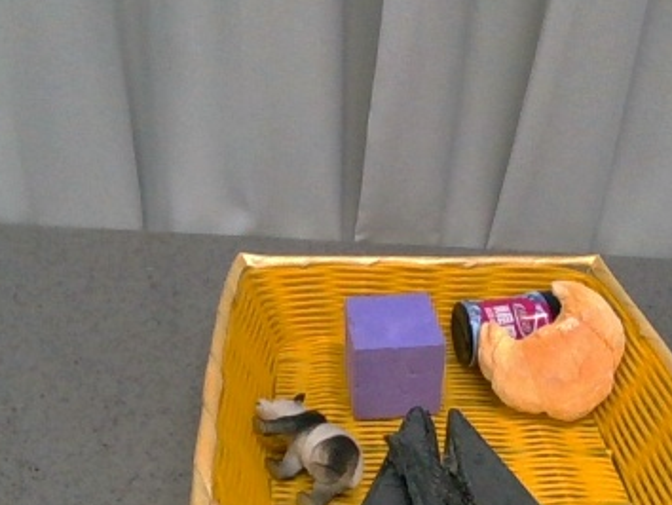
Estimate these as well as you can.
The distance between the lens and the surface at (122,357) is 55.6 centimetres.
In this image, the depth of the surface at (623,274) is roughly 69.3 centimetres.
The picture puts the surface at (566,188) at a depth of 68.0 centimetres.
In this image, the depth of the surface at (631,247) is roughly 72.1 centimetres.
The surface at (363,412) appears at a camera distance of 49.3 centimetres.
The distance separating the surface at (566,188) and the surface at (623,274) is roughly 9.8 centimetres.
